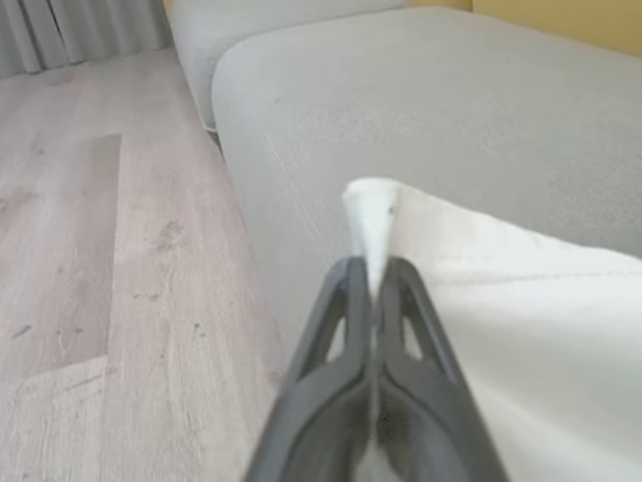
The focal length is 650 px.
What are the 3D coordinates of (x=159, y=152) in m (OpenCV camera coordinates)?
(-0.452, -0.253, 1.851)

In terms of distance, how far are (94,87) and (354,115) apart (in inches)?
86.86

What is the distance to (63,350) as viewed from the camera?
3.484 ft

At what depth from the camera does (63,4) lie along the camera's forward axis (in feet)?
10.10

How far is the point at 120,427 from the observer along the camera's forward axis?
884 mm

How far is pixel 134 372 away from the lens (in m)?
0.99

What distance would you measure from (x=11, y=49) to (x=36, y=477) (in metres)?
2.80

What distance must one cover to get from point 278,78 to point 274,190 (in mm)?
328

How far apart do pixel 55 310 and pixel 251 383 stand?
1.516ft

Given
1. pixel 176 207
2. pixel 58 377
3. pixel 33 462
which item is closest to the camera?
pixel 33 462

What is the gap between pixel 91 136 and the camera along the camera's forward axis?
208.5 centimetres

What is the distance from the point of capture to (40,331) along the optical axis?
44.22 inches

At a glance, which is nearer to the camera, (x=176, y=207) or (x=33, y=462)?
(x=33, y=462)

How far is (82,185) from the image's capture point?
1.71m

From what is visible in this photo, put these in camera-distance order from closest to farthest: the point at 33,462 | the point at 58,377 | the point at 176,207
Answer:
the point at 33,462, the point at 58,377, the point at 176,207

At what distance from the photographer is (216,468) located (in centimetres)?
79.1

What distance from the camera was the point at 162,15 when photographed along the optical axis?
3.20 meters

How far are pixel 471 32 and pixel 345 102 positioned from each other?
37.3 cm

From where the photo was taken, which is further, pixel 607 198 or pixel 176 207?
pixel 176 207

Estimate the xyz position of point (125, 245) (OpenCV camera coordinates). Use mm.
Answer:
(-401, 8, 1363)

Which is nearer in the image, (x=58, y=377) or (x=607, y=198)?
(x=607, y=198)

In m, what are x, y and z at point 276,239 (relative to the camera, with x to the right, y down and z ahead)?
(-0.046, -0.003, 0.690)

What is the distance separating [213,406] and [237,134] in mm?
398
